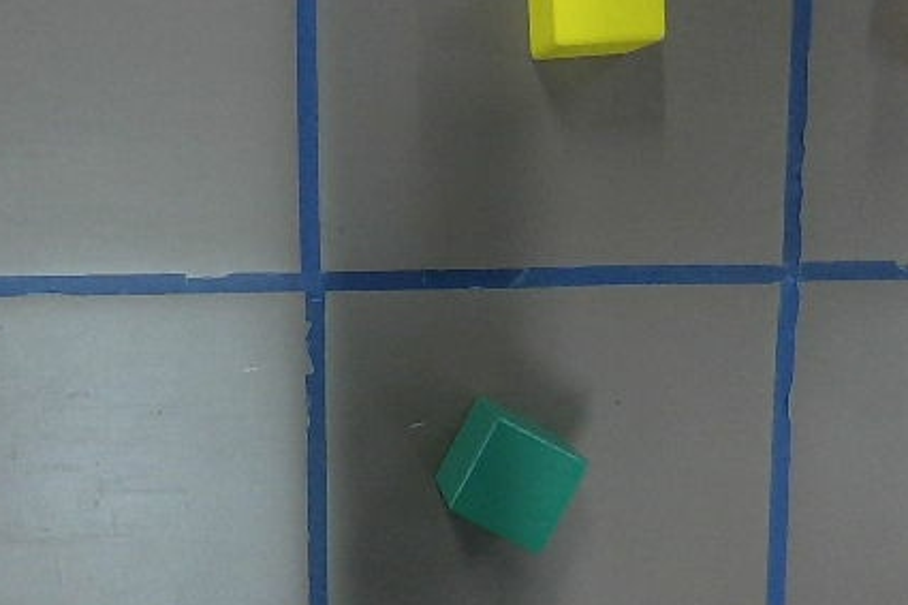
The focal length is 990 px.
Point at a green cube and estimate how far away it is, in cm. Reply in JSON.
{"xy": [511, 475], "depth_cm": 45.5}
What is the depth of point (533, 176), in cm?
49.0
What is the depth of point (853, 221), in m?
0.498
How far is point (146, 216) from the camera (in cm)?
48.6
